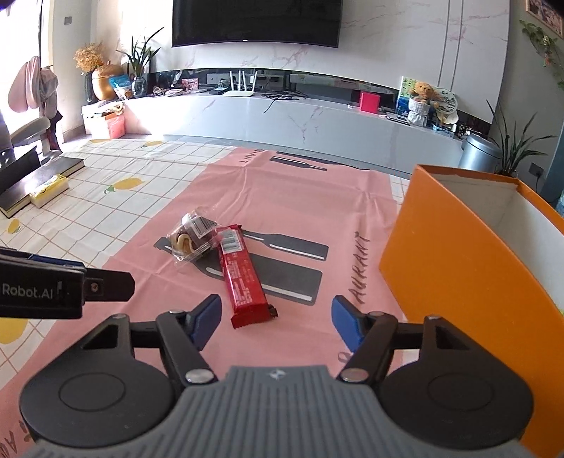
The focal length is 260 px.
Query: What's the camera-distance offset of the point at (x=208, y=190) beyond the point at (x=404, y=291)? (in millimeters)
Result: 140 millimetres
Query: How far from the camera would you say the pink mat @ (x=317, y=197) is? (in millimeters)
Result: 346 millimetres
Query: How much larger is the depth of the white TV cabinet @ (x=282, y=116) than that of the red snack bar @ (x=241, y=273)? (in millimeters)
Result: 1327 millimetres
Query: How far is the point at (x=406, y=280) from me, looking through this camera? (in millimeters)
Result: 204 millimetres
